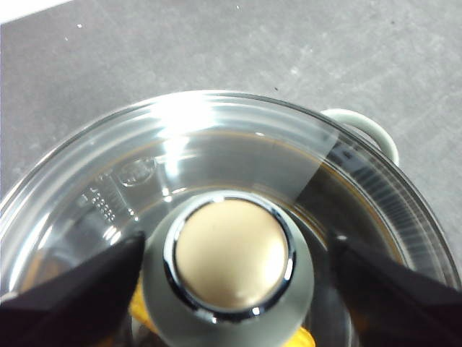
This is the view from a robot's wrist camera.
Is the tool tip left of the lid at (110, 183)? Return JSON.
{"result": false}

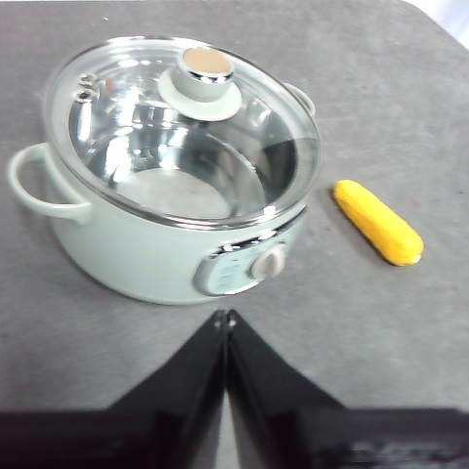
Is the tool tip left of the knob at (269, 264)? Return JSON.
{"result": true}

